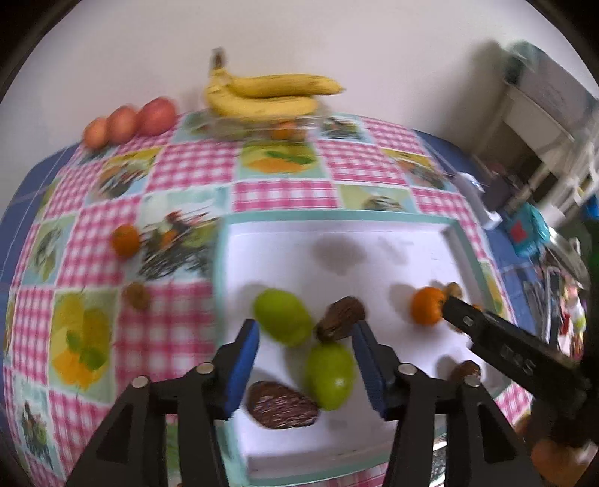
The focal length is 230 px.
estimated 3D distance, the dark brown avocado at <340, 319> to the brownish fruit at <137, 297> (m): 0.174
the white tray at <374, 240> vs the dark brown avocado at <340, 319> nearer: dark brown avocado
pixel <148, 187> vs the brownish fruit at <137, 297> closest: brownish fruit at <137, 297>
depth to pixel <269, 397> (m): 0.135
